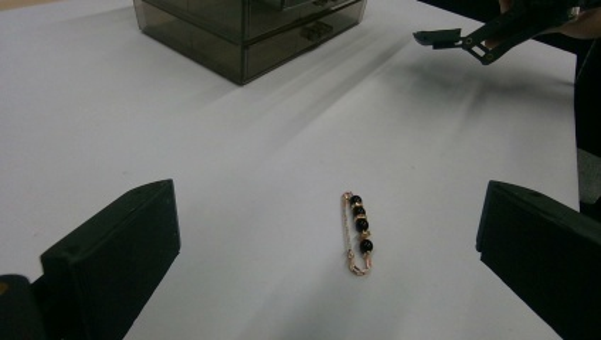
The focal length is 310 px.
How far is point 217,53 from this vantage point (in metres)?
0.255

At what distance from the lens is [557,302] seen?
67 millimetres

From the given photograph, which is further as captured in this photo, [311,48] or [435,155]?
[311,48]

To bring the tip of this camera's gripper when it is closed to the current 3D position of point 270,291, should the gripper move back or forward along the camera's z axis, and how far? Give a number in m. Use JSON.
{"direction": "forward", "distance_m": 0.038}

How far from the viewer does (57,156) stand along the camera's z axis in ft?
0.603

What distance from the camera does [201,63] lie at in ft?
0.896

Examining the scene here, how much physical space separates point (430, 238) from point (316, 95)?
15.2 cm

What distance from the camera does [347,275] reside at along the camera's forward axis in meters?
0.164

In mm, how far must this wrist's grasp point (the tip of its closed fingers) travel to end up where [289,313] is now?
70

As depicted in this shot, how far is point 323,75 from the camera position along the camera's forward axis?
298mm

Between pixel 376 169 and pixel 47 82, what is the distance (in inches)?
9.88

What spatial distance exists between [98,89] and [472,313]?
288 millimetres

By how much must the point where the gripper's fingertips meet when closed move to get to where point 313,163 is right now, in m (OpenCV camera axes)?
(0.000, -0.012, 0.103)

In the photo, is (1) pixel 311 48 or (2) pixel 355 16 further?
(2) pixel 355 16

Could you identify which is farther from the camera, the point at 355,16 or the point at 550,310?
the point at 355,16

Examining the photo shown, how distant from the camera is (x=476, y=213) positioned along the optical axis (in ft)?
0.688

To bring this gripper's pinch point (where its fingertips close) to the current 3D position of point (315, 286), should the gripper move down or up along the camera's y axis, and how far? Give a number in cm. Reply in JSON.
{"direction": "down", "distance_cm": 5.2}

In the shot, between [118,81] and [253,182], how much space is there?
0.145 metres

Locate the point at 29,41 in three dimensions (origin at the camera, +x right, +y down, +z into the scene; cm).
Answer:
(-22.9, -10.8, 25.8)

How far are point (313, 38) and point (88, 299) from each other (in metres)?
0.316

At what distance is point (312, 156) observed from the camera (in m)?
0.220

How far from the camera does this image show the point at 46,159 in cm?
18.2

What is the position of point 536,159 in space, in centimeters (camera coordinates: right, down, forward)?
(20.5, -0.9, 26.5)

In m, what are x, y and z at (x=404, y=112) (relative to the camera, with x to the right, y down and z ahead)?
(0.094, -0.052, 0.279)

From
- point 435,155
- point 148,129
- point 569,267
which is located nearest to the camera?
point 569,267

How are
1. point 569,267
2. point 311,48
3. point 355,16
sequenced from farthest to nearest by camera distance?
point 355,16, point 311,48, point 569,267
